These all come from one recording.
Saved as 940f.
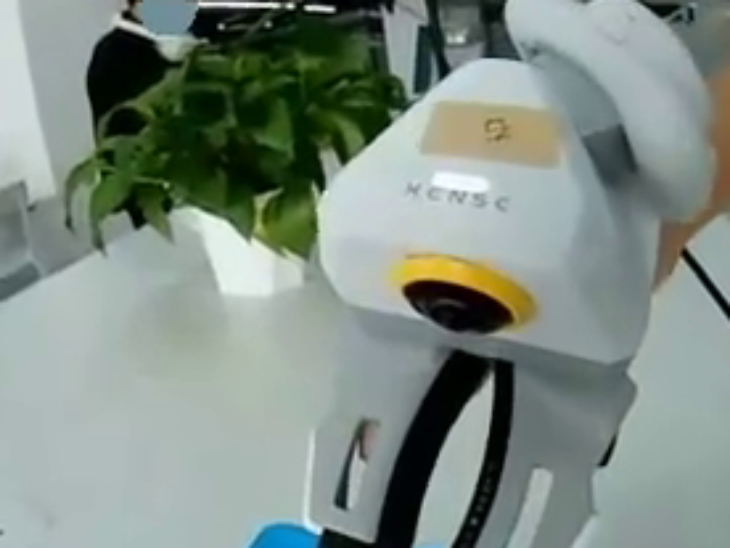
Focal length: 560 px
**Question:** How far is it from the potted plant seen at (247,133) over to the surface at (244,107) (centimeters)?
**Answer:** ~3.4 centimeters

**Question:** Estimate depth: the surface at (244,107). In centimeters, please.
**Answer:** ~53.1 centimeters

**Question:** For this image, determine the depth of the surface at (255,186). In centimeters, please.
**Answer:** ~56.5 centimeters

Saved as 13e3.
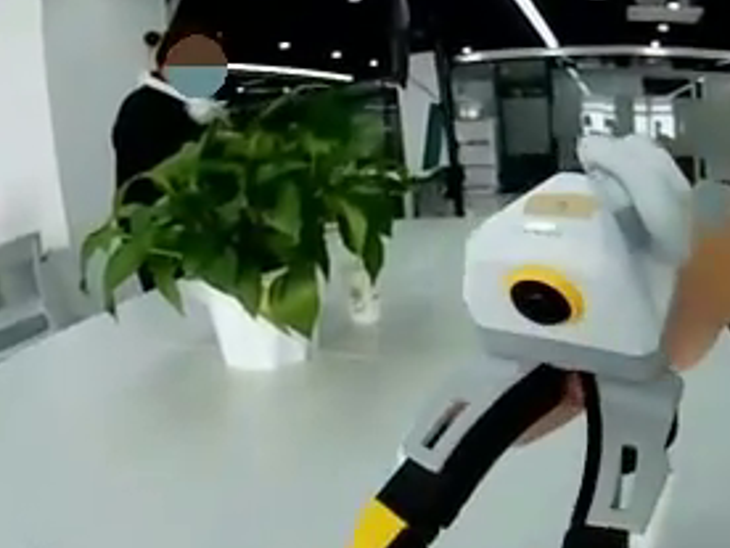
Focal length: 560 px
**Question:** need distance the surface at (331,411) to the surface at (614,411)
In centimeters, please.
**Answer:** ~41.0 centimeters

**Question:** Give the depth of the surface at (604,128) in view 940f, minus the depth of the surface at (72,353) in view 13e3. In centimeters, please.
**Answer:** -75.9 centimeters

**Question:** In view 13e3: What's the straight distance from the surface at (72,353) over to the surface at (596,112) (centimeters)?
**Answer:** ~583.2 centimeters

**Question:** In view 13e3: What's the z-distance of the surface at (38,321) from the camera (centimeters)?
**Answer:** ~219.4 centimeters

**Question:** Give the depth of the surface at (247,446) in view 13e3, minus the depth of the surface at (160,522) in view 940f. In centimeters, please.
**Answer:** 18.4 centimeters

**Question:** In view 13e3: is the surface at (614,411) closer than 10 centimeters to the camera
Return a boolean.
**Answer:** false

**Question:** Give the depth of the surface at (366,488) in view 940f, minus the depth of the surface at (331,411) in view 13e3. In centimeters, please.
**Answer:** -42.0 centimeters

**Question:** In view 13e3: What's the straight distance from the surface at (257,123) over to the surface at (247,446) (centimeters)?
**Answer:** ~37.5 centimeters

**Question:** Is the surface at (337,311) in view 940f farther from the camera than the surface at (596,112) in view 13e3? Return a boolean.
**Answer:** false

